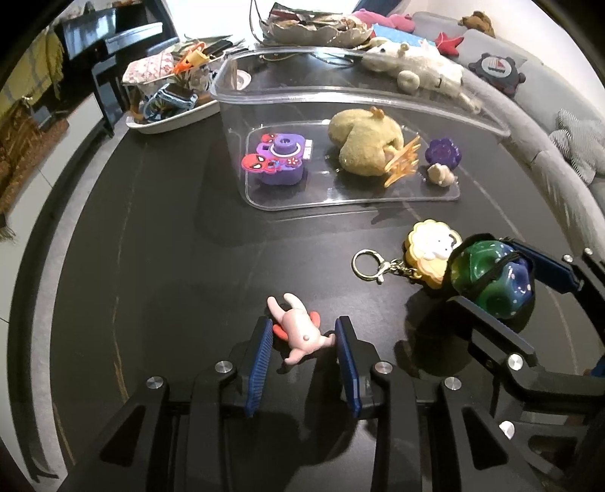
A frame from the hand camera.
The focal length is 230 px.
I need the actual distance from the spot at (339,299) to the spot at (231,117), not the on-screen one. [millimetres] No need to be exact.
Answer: 126
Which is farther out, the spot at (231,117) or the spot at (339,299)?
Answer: spot at (339,299)
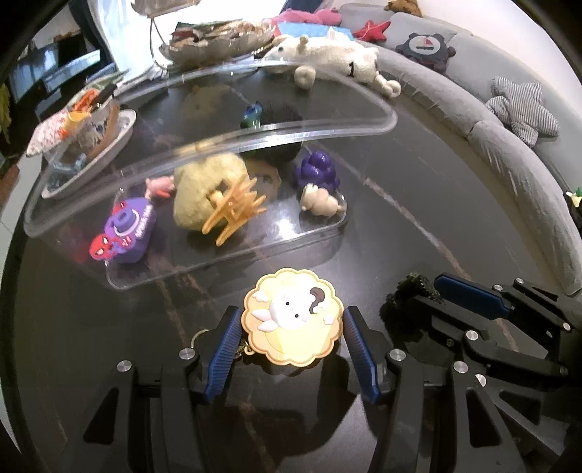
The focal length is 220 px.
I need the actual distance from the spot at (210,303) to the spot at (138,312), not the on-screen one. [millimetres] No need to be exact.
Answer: 59
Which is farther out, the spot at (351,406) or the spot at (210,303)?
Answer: spot at (210,303)
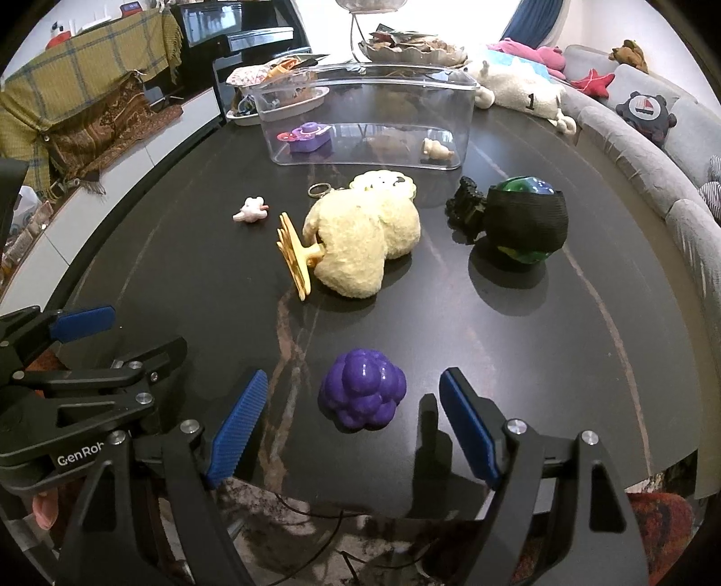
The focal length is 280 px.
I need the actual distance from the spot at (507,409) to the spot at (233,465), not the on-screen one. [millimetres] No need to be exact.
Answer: 131
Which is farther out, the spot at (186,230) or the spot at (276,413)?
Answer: spot at (186,230)
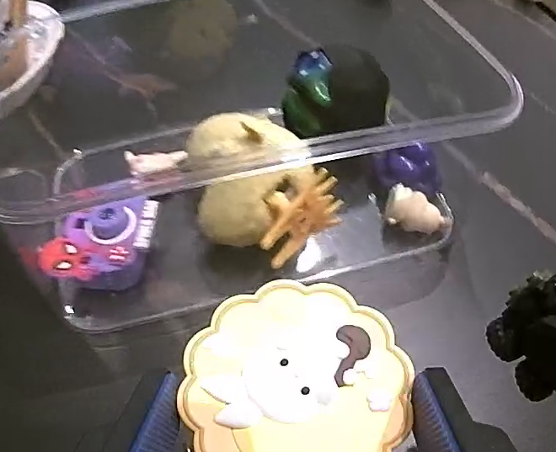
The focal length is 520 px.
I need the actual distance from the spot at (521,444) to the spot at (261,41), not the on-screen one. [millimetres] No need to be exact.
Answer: 262
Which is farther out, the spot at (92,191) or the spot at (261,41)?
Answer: spot at (261,41)
